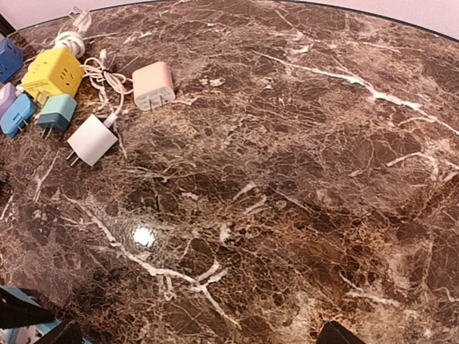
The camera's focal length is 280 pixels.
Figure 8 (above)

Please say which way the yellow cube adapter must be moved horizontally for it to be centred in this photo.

right

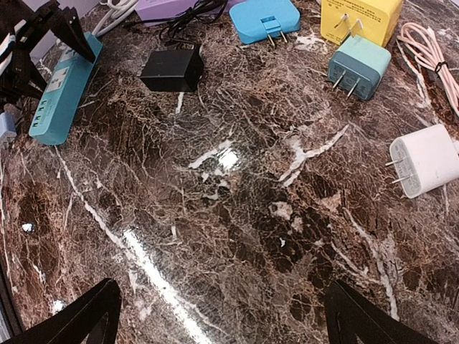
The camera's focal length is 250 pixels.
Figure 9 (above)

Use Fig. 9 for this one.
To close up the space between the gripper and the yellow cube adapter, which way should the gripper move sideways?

right

